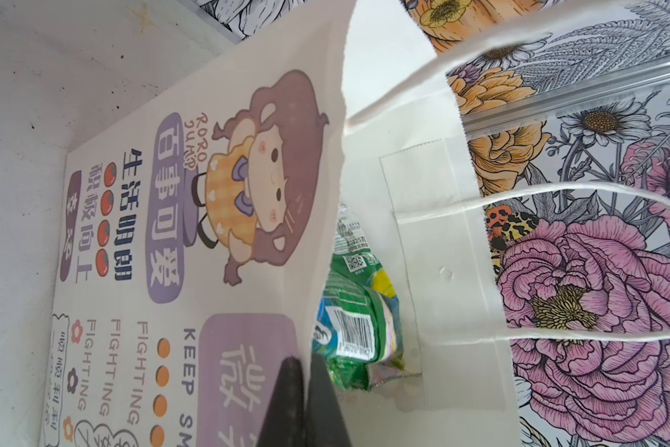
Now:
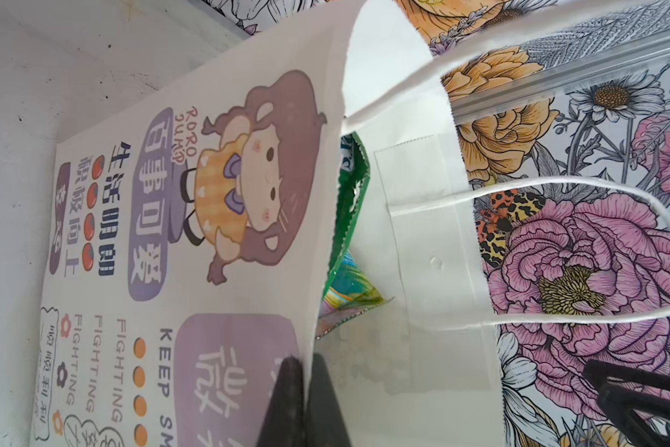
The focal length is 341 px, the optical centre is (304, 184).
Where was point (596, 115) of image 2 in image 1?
[586, 139]
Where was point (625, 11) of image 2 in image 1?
[614, 41]
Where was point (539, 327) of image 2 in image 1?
[533, 346]
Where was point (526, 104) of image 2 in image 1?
[519, 126]
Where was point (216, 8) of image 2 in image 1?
[223, 24]
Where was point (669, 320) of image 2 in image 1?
[659, 340]
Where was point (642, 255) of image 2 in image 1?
[632, 276]
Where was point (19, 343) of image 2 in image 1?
[23, 356]
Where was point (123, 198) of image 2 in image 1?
[141, 205]
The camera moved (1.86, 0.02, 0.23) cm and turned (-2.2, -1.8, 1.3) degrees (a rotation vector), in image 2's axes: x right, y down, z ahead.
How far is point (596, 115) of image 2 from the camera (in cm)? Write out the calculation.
Match in image 1: (586, 139)
Lens distortion: small
Corrected for the turn = (586, 139) rotated by (2.2, 1.8, -1.3) degrees = (605, 117)
Disparity in x = 605 - 596 = 9 px, too small to triangulate
Depth ~ 62.0 cm
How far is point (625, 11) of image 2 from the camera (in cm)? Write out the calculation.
Match in image 1: (614, 41)
Lens distortion: small, but non-square pixels can throw off triangulation
Depth ~ 51.5 cm
